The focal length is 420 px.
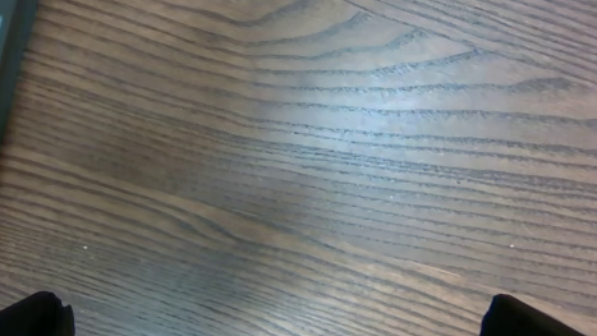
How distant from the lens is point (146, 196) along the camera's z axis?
0.220m

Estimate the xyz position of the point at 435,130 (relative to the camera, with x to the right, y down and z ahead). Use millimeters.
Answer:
(73, -20, 232)

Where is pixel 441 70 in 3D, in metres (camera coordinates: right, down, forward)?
(0.076, -0.052, 0.229)

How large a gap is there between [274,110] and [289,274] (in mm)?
91

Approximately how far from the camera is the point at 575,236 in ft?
0.803

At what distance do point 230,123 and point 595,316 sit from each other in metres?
0.235

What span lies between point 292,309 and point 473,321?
10.4 centimetres

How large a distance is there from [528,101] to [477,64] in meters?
0.035

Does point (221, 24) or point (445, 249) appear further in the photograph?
point (445, 249)

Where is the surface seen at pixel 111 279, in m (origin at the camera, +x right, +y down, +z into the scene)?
(-0.105, 0.062, 0.223)

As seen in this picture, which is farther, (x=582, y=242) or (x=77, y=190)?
(x=582, y=242)

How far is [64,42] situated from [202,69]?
7.4cm

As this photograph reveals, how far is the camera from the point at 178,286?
0.227 meters

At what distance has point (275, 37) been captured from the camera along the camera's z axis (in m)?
0.219

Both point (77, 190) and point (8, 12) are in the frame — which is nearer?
point (8, 12)

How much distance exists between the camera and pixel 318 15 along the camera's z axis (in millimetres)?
220

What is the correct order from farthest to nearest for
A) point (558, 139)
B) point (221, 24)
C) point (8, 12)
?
point (558, 139) > point (221, 24) > point (8, 12)

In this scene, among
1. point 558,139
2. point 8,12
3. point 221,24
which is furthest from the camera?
point 558,139

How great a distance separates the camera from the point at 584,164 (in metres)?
0.241

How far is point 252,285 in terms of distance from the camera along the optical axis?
9.08 inches

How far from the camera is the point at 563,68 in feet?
0.771

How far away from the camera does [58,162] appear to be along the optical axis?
0.703 feet

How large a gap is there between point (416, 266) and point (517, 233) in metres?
0.059
